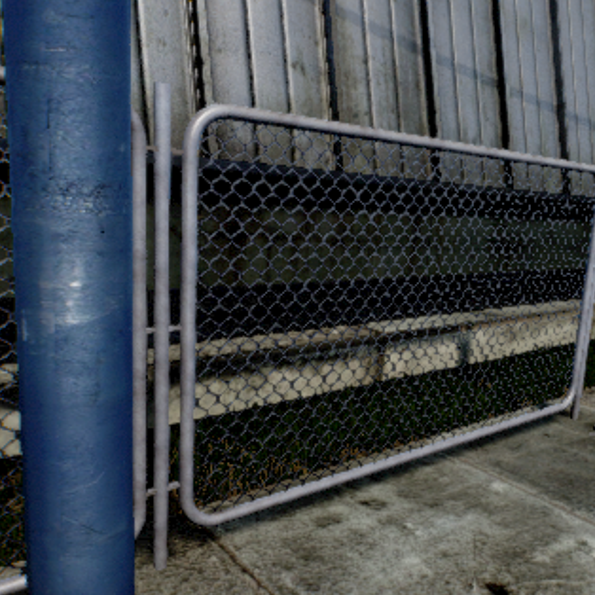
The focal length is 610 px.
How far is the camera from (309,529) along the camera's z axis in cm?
333

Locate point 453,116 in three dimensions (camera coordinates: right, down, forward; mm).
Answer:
(1969, -2240, 7404)

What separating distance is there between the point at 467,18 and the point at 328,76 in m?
2.64

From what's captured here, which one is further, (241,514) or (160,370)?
(241,514)

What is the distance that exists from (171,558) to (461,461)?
6.98ft

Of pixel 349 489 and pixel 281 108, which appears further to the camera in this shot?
pixel 281 108

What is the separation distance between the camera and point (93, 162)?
1682 millimetres

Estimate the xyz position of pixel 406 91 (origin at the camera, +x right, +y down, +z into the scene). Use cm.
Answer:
(129, -236, 696)

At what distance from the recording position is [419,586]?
283 centimetres

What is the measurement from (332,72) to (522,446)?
4103 mm

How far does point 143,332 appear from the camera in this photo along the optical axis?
2722mm

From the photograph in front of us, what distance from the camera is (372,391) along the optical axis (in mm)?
5736

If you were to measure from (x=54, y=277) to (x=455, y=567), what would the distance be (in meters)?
2.40

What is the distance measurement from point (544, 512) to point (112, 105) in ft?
10.7

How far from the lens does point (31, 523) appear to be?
6.12 ft

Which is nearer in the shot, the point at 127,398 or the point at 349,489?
the point at 127,398

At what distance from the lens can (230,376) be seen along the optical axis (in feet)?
16.5

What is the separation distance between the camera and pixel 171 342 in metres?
5.15

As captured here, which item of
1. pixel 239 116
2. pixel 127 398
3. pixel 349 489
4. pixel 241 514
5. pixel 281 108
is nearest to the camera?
pixel 127 398

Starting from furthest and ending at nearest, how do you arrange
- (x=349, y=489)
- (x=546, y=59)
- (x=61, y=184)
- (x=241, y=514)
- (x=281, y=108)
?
1. (x=546, y=59)
2. (x=281, y=108)
3. (x=349, y=489)
4. (x=241, y=514)
5. (x=61, y=184)

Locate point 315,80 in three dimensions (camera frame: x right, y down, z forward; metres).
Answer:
(0.22, -2.19, 6.23)

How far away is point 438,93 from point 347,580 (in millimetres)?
6015

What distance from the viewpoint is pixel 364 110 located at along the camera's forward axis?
6.58 meters
